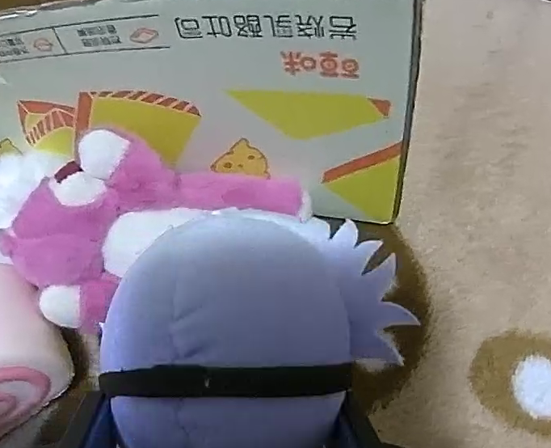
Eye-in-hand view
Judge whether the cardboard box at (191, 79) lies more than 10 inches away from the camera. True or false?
false
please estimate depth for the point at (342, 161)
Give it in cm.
Around 18.6 centimetres.
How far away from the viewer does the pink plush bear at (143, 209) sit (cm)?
17.6 centimetres or so.
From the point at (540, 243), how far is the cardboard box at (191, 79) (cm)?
I get 16.4 centimetres.
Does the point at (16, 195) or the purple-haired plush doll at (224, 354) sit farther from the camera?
The point at (16, 195) lies farther out.
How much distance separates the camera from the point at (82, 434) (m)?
Roughly 0.089 metres.
